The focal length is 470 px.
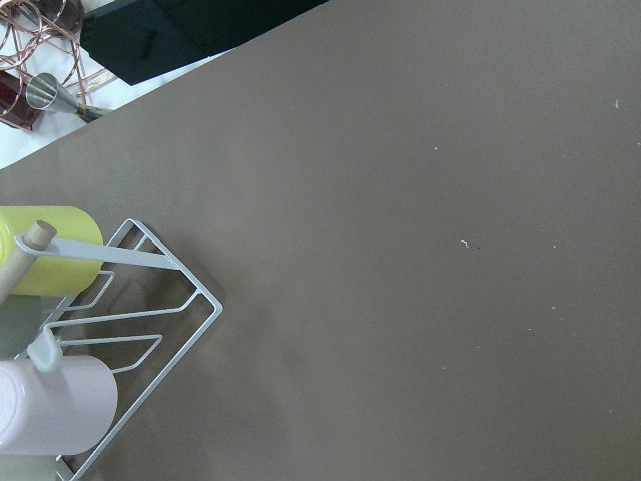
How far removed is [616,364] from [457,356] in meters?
0.12

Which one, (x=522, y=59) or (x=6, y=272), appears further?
(x=522, y=59)

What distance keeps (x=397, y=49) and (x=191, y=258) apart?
27.3 cm

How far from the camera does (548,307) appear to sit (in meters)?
0.37

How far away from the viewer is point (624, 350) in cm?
35.6

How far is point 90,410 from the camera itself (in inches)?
13.29

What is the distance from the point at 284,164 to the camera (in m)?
0.44

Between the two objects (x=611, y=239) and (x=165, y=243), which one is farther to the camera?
(x=165, y=243)

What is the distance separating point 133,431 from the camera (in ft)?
1.45

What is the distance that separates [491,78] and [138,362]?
410 millimetres

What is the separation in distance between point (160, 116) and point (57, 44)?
0.29 metres

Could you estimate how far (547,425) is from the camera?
0.36m

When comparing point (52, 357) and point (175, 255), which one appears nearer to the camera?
point (52, 357)

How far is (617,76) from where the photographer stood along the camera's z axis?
0.38 m

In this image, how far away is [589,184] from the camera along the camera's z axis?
37.5cm

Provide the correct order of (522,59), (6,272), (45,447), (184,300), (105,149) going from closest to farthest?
(6,272)
(45,447)
(522,59)
(184,300)
(105,149)

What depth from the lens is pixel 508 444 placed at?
0.37 metres

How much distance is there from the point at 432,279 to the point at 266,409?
0.19 metres

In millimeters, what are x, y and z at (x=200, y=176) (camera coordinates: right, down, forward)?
(-118, -65, 456)

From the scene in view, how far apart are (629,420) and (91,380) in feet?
1.33

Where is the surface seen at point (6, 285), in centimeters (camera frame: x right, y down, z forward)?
(-19.4, 2.6, 28.7)

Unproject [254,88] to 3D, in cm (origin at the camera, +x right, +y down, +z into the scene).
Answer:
(-6.4, -15.0, 45.4)

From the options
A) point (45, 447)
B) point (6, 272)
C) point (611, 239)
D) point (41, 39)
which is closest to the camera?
point (6, 272)
